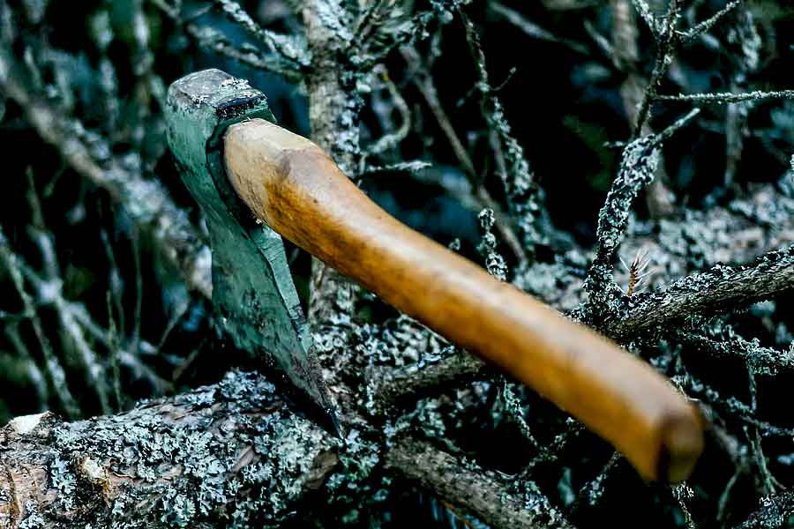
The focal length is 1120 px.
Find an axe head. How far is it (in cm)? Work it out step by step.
Location: (240, 234)
Endpoints: (190, 75), (338, 429)
Size in the image = √((338 − 190)² + (429 − 75)²) = 384 px
Physical size ≈ 16.3 cm
Depth = focal length × physical size ÷ size in the image = 1120 × 16.3 ÷ 384 = 47.5 cm
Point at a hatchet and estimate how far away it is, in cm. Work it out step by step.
Location: (396, 268)
Endpoints: (171, 149), (696, 453)
Size in the image = √((696 − 171)² + (453 − 149)²) = 607 px
Physical size ≈ 21.7 cm
Depth = focal length × physical size ÷ size in the image = 1120 × 21.7 ÷ 607 = 40.0 cm
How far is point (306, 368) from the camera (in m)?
0.48
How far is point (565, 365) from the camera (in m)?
0.34
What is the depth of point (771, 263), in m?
0.45
